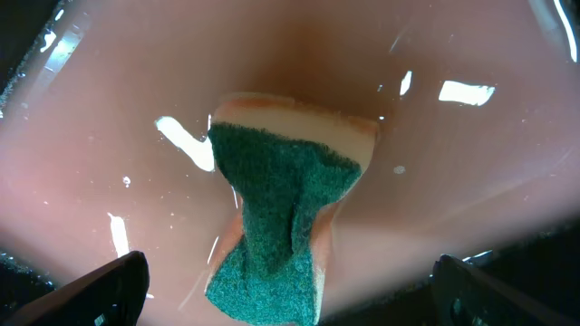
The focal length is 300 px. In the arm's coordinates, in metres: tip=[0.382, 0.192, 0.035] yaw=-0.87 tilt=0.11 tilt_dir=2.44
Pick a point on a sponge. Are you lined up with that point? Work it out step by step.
Sponge: at (293, 149)
Going straight down, the gripper lands at: (290, 253)
Offset right in the image ≈ 0.000 m
Offset up in the image ≈ 0.039 m
Image right, in the arm's axes = (cos(yaw), sin(yaw)) = (cos(-0.87), sin(-0.87)) = (0.645, -0.764)
Image up, in the arm's axes = (-sin(yaw), cos(yaw)) = (0.764, 0.645)
Move = offset right × image right + offset up × image up = 0.000 × (0.645, -0.764) + 0.039 × (0.764, 0.645) = (0.030, 0.025) m
New position = tip + move = (0.382, 0.192) + (0.030, 0.025) = (0.412, 0.217) m
Length of the move = √(0.030² + 0.025²) = 0.039 m
Lined up (within 0.02 m)? 0.039 ≥ 0.02, so no
